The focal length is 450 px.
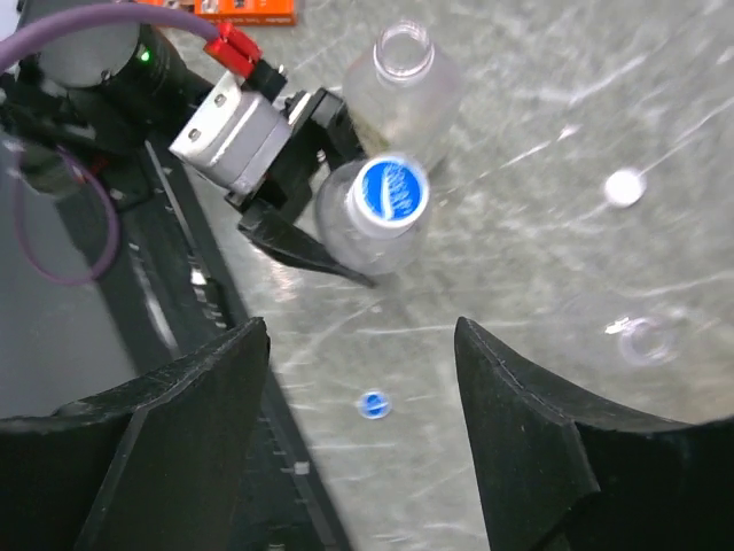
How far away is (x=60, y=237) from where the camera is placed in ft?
1.76

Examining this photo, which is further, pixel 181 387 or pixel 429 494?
pixel 429 494

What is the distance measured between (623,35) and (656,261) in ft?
0.85

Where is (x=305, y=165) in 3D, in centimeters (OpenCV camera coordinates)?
(-4.5, -6.9, 28.9)

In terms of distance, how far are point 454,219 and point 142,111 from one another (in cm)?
34.0

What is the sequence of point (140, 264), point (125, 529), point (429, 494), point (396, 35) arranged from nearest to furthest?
1. point (125, 529)
2. point (396, 35)
3. point (429, 494)
4. point (140, 264)

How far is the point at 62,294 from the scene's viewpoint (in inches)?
20.92

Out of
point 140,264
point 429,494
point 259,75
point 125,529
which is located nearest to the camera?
point 125,529

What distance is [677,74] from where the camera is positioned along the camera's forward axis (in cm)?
50.4

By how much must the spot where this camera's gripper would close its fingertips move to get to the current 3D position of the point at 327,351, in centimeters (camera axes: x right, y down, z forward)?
(-4.9, 7.1, 36.2)

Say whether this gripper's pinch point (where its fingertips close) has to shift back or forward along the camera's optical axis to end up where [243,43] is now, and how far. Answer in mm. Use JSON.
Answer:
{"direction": "forward", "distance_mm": 47}

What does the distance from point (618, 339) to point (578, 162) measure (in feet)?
0.66

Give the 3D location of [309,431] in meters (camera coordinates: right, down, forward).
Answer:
(-0.075, 0.178, 0.507)

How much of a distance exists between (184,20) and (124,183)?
404 mm

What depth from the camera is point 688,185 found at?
0.50 m

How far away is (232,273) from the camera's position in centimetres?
52.4

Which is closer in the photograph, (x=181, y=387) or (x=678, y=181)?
(x=181, y=387)

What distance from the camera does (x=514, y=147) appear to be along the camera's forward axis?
511 mm

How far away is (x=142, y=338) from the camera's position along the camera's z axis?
522 mm

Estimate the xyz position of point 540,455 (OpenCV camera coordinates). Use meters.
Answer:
(0.026, 0.028, 0.070)

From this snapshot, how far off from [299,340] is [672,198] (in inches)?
17.58

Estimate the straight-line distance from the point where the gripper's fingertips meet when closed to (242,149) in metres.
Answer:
0.10

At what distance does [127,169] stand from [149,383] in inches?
20.64

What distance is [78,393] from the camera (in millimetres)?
524

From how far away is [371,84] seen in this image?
12.67 inches

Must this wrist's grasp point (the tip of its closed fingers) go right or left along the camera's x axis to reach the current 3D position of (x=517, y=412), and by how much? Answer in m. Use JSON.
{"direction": "right", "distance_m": 0.031}

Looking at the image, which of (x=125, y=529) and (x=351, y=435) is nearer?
(x=125, y=529)
